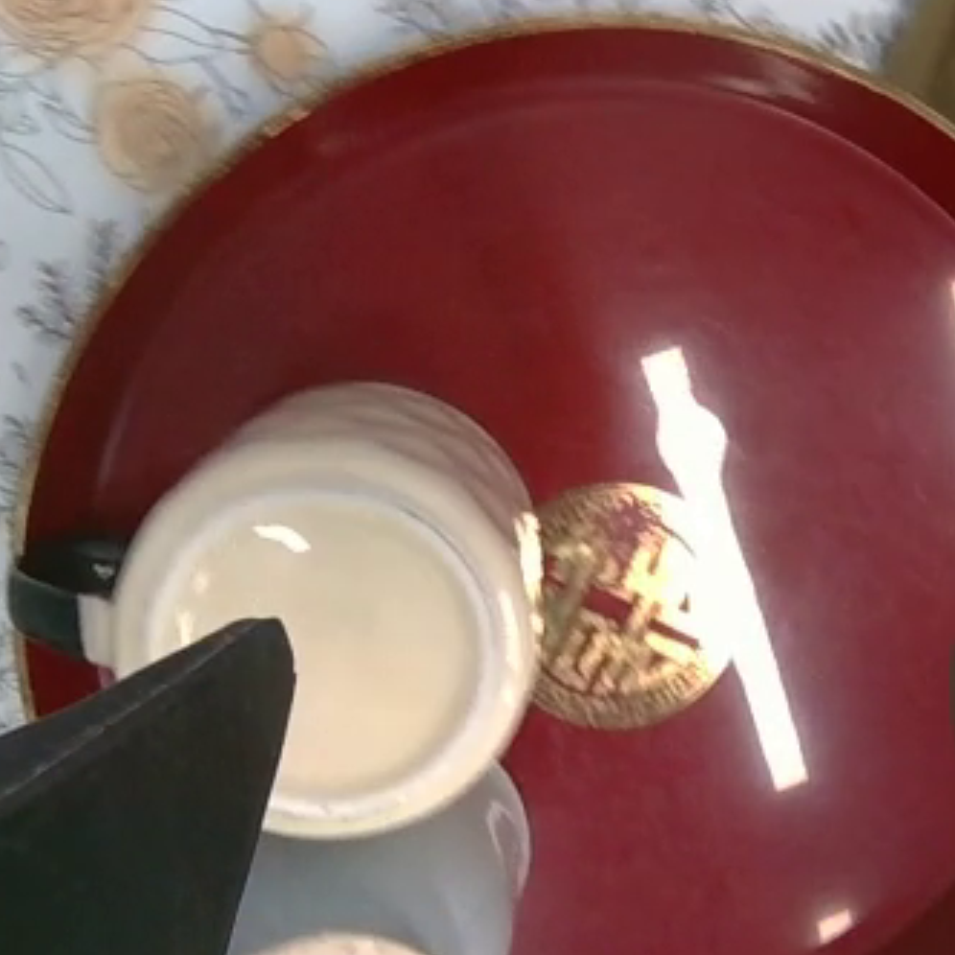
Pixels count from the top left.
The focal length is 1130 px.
(1) Rotate this picture by 180°. Which side is the mug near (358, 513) on relative to the black handle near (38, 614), left or right?
Solution: left
(2) Reading this image like a line of Arabic text, which would you reach first, the black handle or the mug?
Solution: the mug
